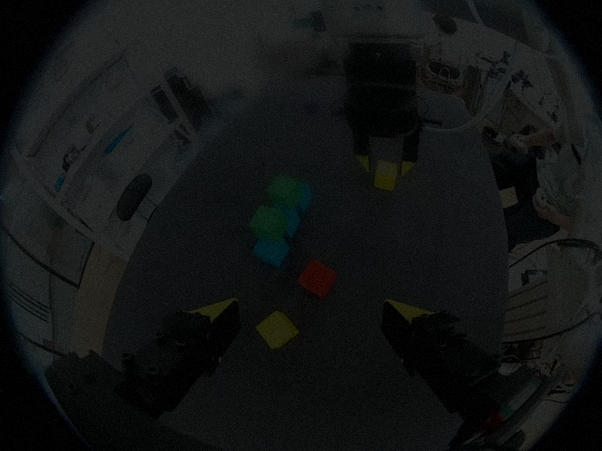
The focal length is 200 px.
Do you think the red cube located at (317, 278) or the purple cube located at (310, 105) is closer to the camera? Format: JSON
{"result": "red cube"}
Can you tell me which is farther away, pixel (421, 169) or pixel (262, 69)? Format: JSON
{"result": "pixel (262, 69)"}
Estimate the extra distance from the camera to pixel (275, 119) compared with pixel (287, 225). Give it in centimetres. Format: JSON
{"result_cm": 18.7}
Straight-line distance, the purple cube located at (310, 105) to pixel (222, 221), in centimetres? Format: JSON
{"result_cm": 33.5}
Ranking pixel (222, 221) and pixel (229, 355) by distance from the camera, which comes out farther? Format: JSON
{"result": "pixel (222, 221)"}
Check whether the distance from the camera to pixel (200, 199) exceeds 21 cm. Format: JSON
{"result": true}
